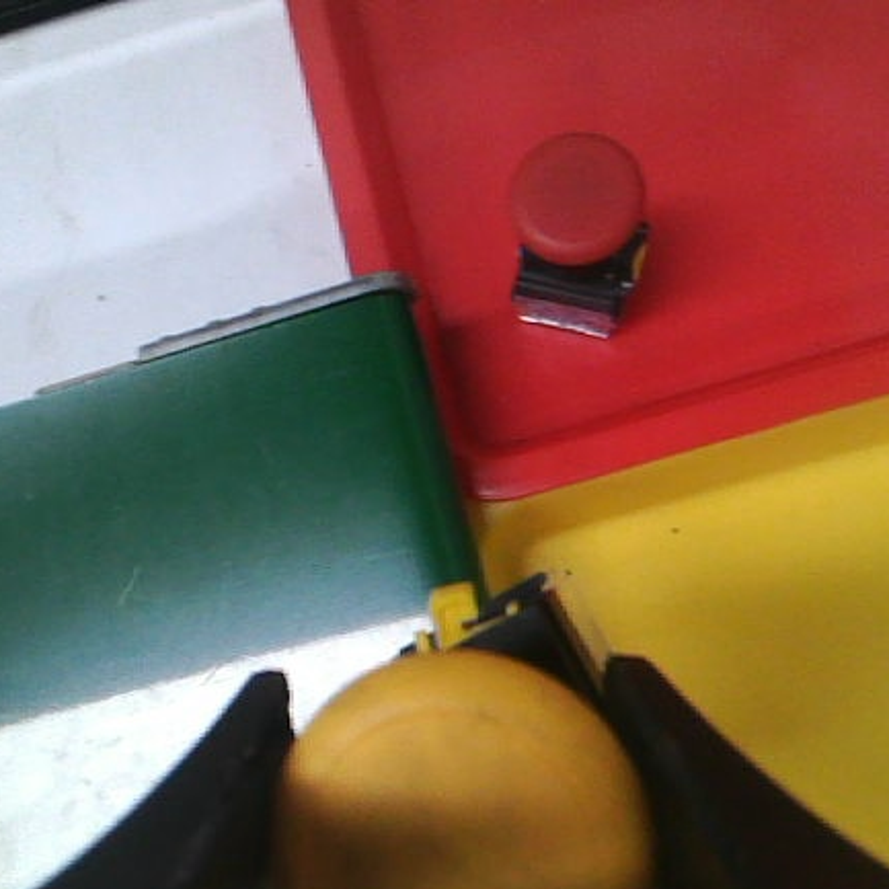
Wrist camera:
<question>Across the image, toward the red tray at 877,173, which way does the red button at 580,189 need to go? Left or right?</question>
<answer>right</answer>
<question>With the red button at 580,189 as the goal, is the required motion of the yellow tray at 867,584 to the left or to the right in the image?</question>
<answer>left</answer>
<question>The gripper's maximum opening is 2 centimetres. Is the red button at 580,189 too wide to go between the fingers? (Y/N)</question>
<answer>Y.</answer>
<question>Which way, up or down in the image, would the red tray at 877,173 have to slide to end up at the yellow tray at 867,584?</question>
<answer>down</answer>
